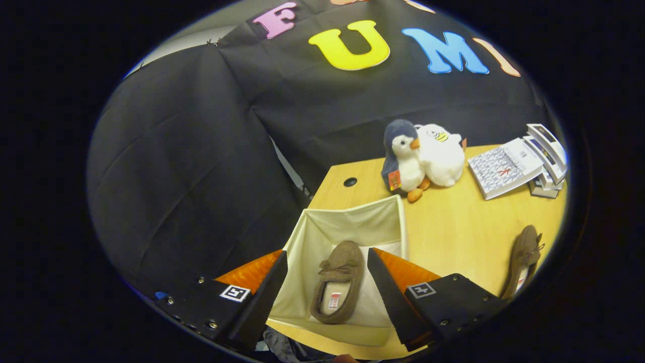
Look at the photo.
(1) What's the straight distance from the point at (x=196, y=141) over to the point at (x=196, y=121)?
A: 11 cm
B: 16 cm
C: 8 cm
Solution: A: 11 cm
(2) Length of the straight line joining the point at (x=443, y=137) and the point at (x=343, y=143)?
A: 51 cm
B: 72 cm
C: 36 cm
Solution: A: 51 cm
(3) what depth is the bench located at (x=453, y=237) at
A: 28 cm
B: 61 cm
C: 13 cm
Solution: A: 28 cm
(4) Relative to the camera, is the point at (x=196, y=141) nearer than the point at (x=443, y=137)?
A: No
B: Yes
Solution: A: No
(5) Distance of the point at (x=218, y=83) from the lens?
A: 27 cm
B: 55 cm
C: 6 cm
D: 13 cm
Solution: B: 55 cm
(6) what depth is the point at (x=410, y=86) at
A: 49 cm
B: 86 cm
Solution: A: 49 cm
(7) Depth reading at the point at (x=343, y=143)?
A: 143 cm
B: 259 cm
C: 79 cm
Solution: C: 79 cm
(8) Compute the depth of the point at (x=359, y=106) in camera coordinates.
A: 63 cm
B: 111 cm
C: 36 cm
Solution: A: 63 cm
